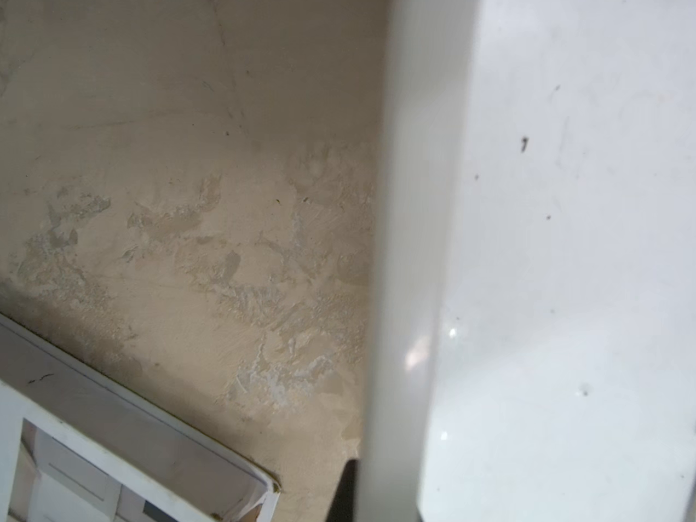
<question>So how far away from us is the storage box at pixel (579, 291) in this picture? (in centimetres) Answer in JSON.</question>
<answer>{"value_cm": 10.4}</answer>
<question>From the camera, how far is point (63, 188)? (in centimetres) Answer in JSON.</question>
<answer>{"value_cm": 26.2}</answer>
<question>Give me the depth of point (540, 305). (in centimetres) Answer in JSON.</question>
<answer>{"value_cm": 10.4}</answer>
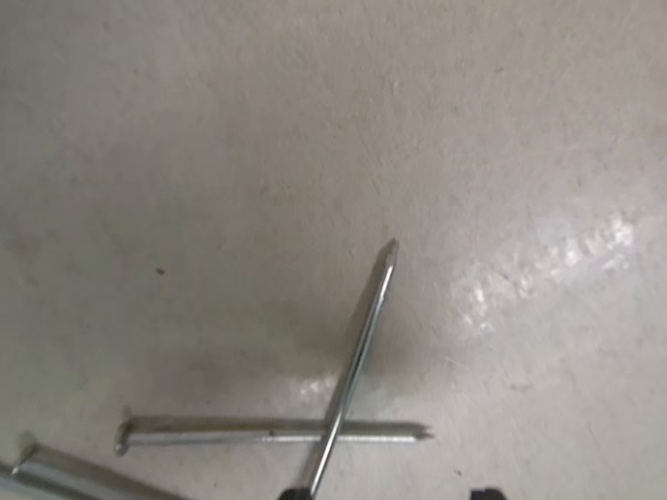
<question>So how far away from us is the single nail at pixel (358, 356) in this picture? (in centimetres) Answer in JSON.</question>
<answer>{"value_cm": 11.9}</answer>
<question>From the camera, how far is point (347, 135)? (in centimetres) Answer in JSON.</question>
<answer>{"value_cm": 10.5}</answer>
<question>Give me the depth of point (248, 30). (in centimetres) Answer in JSON.</question>
<answer>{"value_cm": 10.0}</answer>
